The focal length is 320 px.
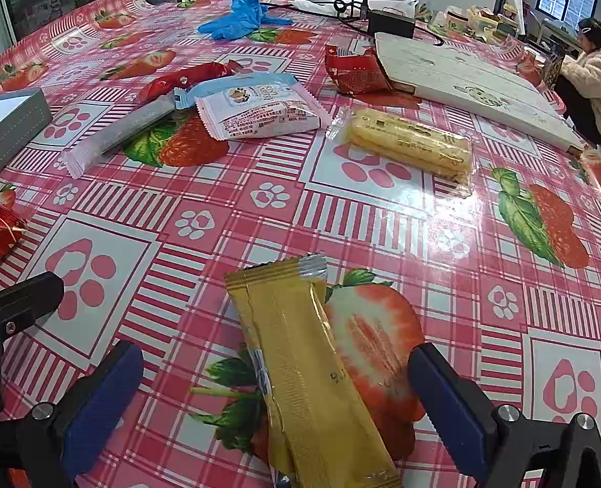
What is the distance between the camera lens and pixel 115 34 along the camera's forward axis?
1.308 feet

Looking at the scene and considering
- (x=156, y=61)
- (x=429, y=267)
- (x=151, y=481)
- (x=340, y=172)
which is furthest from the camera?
(x=156, y=61)

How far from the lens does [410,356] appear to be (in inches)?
4.22

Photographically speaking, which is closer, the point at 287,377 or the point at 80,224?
the point at 287,377

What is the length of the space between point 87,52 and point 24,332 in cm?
46.1

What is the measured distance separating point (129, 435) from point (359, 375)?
87 millimetres

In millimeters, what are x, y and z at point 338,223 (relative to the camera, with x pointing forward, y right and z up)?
(151, 18, 10)

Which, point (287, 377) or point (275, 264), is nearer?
point (287, 377)

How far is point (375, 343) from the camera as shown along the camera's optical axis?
0.382 feet

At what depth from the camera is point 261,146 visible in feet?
0.601

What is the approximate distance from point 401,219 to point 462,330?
0.063m

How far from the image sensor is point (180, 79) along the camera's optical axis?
21.3 centimetres

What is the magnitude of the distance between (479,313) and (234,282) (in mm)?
109

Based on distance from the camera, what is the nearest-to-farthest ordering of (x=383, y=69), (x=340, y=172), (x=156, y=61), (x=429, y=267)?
(x=429, y=267) → (x=340, y=172) → (x=383, y=69) → (x=156, y=61)

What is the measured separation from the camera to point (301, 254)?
13.9 centimetres

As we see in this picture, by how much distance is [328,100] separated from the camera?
0.225 metres

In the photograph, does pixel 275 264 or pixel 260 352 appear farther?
pixel 275 264

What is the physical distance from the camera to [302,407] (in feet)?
0.289

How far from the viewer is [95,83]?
0.835 feet

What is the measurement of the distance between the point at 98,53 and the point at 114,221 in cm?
38.2

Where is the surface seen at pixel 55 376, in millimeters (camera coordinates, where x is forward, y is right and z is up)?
(93, -100, -54)

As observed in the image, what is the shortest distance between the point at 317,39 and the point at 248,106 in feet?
0.760

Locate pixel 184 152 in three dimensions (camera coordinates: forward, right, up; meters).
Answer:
(0.179, -0.070, 0.056)
